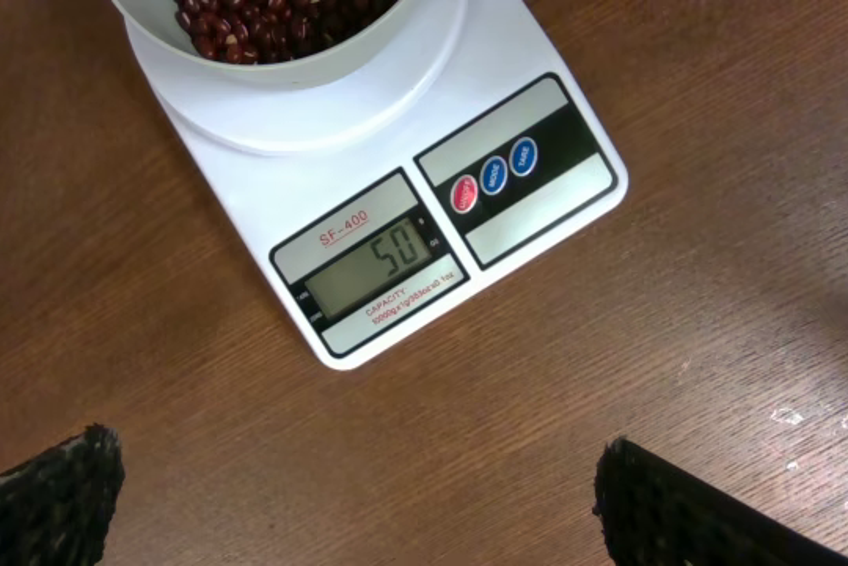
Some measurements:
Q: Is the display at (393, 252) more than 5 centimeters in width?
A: no
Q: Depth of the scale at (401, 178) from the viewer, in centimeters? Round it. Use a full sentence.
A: The scale at (401, 178) appears at a camera distance of 21 centimeters.
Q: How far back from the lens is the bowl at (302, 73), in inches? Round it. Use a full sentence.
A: From the lens, the bowl at (302, 73) is about 7 inches away.
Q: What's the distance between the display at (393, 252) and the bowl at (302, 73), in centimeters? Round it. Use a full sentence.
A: The segment joining the display at (393, 252) and the bowl at (302, 73) has a length of 8 centimeters.
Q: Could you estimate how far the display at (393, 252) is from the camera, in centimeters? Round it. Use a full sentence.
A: Along the camera's viewing axis, the display at (393, 252) is 21 centimeters out.
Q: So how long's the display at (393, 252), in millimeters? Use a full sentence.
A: The overall length of the display at (393, 252) works out to 51 millimeters.
